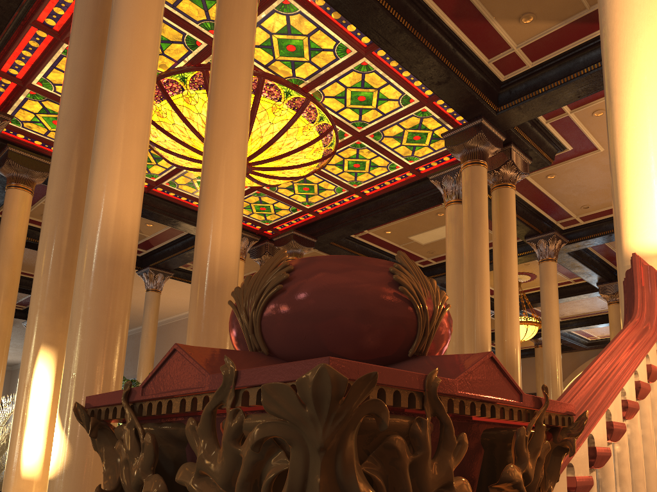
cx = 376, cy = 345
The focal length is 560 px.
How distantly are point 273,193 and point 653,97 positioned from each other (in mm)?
8836

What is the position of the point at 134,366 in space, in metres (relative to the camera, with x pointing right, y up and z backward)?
(-9.03, -0.82, -21.19)

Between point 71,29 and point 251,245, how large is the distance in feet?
22.7

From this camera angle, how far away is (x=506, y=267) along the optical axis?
7.99 meters

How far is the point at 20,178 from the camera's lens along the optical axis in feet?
27.6

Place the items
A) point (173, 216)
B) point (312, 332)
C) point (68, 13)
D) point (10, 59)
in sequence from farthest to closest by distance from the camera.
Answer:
1. point (173, 216)
2. point (10, 59)
3. point (68, 13)
4. point (312, 332)

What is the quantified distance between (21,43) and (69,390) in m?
5.55

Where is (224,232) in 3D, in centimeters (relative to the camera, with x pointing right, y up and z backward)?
(-115, 87, -429)

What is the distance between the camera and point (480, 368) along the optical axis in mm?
583

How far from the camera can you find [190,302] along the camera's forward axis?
4229 mm

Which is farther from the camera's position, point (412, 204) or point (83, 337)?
point (412, 204)

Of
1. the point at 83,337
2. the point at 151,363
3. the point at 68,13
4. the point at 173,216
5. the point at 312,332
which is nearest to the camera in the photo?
the point at 312,332

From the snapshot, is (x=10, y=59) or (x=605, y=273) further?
(x=605, y=273)

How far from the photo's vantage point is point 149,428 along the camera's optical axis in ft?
2.00

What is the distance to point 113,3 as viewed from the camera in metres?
4.00

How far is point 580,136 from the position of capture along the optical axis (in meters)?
8.47

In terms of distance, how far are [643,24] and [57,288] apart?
3.98 meters

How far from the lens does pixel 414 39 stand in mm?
6121

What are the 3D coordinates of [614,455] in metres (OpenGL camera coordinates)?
(0.68, -0.31, -1.55)

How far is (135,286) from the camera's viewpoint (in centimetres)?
1631

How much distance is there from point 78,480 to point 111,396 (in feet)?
10.2

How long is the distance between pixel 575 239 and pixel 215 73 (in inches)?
359

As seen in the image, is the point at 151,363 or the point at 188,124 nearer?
the point at 188,124
